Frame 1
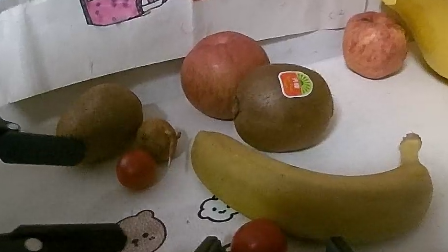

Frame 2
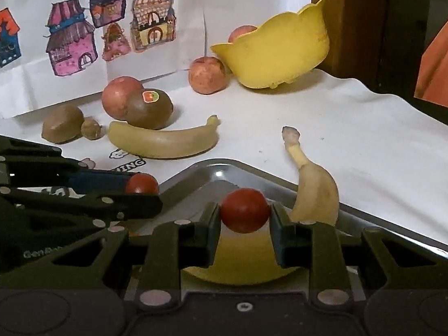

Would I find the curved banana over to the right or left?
left
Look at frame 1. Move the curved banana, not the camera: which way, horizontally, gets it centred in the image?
left
